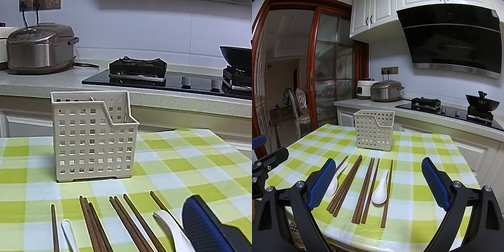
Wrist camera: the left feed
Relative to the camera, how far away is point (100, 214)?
39.6 cm

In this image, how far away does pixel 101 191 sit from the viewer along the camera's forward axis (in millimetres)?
459

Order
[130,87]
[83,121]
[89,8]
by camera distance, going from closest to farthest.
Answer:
[83,121] < [130,87] < [89,8]

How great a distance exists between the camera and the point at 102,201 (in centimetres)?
42.8

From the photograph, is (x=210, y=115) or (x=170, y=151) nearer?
(x=170, y=151)

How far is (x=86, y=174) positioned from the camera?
48.1 centimetres

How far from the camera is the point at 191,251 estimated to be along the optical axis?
31.0 centimetres

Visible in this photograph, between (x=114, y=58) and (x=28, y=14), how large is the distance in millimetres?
552

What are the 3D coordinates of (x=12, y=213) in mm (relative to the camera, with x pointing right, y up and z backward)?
(-166, -133, -369)

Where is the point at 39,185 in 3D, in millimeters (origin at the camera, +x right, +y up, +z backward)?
(-150, -105, -454)

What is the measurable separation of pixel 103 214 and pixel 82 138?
0.134 metres

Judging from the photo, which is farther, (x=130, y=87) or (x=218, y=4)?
(x=218, y=4)

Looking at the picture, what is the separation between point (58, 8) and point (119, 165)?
3.772ft

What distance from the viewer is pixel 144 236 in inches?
13.88

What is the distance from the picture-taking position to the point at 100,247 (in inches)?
12.80

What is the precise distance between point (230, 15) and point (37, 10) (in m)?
1.032

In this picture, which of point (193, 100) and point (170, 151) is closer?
point (170, 151)

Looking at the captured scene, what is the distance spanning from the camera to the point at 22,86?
0.856 m

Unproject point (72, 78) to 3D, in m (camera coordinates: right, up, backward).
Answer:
(-0.196, 0.175, -0.982)

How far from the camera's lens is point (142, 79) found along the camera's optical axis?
3.268ft

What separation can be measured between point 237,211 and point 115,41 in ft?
3.665

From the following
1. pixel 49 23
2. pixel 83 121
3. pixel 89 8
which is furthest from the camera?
pixel 89 8

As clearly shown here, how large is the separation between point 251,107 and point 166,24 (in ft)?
2.334
